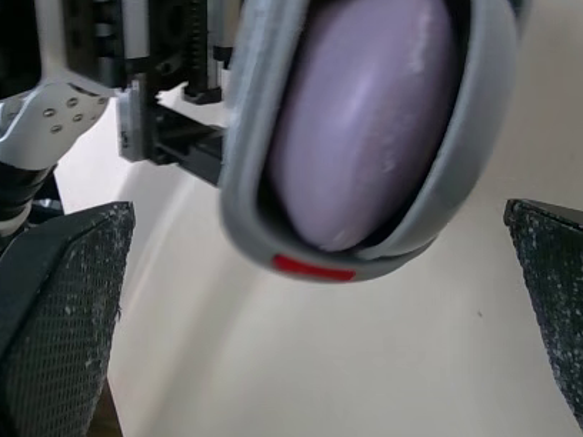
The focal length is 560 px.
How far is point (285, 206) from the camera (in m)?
0.084
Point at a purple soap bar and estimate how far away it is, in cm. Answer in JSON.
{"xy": [376, 70], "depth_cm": 7.2}
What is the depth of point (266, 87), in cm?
7.8
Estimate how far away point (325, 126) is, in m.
0.076
